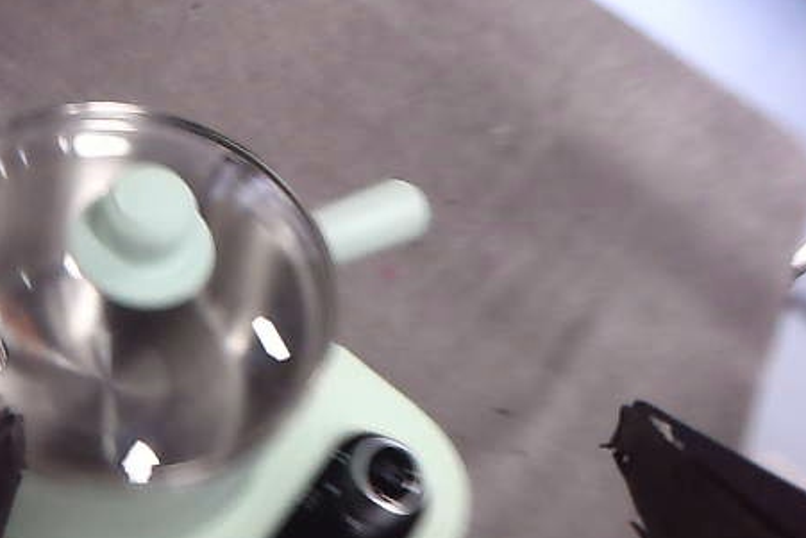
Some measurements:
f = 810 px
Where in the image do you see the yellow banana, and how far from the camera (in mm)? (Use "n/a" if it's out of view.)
n/a

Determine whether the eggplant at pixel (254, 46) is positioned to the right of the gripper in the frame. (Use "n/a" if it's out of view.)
n/a

